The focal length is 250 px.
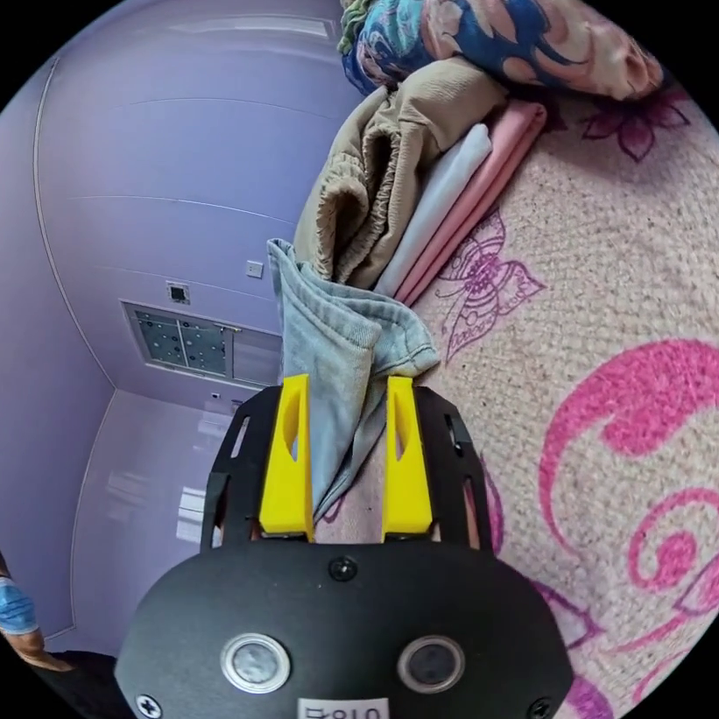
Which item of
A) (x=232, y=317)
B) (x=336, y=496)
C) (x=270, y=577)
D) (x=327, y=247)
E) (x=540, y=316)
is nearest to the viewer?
(x=270, y=577)

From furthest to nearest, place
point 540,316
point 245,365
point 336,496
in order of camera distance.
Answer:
point 245,365 > point 336,496 > point 540,316

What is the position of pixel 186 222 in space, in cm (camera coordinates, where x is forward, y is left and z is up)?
(99.6, 87.4, 72.8)

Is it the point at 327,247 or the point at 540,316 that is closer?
the point at 540,316

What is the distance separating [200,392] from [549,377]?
2755 millimetres

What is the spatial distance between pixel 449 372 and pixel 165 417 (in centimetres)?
320.2

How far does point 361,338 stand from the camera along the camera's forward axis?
144 mm

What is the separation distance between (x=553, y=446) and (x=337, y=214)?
17.3cm

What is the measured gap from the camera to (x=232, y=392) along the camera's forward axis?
2.221m

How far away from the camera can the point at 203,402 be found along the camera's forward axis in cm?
237.6

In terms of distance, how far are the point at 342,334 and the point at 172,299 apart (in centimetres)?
176.6

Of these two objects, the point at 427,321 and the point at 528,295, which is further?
the point at 427,321

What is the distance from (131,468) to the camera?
5.915 feet

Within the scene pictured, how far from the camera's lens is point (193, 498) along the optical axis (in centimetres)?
196.6

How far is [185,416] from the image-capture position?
239.9cm

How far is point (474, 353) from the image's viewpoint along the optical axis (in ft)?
0.410

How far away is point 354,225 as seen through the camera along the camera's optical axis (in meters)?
0.161

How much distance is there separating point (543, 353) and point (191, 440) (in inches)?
121.08

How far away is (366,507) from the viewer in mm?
175

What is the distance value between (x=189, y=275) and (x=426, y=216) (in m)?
1.585

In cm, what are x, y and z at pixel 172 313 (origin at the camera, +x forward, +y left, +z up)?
(146.2, 131.8, 35.0)

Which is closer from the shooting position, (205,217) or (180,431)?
(205,217)

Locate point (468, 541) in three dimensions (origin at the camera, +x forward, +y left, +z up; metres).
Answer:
(0.052, -0.030, -0.048)
